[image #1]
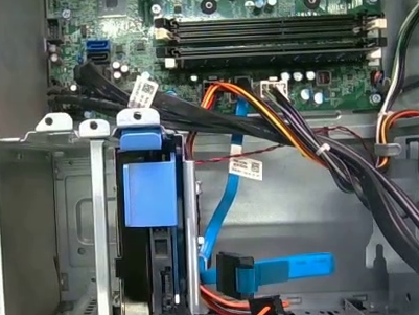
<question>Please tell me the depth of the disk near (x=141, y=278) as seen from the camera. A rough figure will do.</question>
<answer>The distance from the camera to the disk near (x=141, y=278) is 7 in.</answer>
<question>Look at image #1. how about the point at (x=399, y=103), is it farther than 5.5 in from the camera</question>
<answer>Yes</answer>
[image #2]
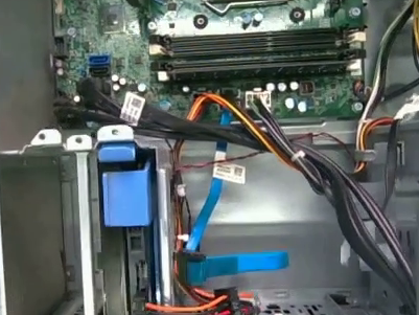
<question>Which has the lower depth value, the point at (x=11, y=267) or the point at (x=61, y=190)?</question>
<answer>Of the point at (x=11, y=267) and the point at (x=61, y=190), the lower depth value goes to the point at (x=11, y=267).</answer>
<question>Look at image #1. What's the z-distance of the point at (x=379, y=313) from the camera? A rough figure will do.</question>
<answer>The distance from the camera to the point at (x=379, y=313) is 13 in.</answer>
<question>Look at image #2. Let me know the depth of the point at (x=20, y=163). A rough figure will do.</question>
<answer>The point at (x=20, y=163) has a depth from the camera of 10 in.</answer>
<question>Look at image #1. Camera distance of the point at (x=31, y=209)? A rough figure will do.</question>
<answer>Relative to the camera, the point at (x=31, y=209) sits at a depth of 10 in.</answer>
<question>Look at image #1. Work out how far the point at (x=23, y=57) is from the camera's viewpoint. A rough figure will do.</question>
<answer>The point at (x=23, y=57) sits 9 in from the camera.</answer>
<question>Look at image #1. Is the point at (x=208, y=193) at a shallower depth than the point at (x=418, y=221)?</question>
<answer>No</answer>
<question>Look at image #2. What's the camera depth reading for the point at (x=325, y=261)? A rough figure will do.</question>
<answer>Seen from the camera, the point at (x=325, y=261) lies at a depth of 14 in.</answer>
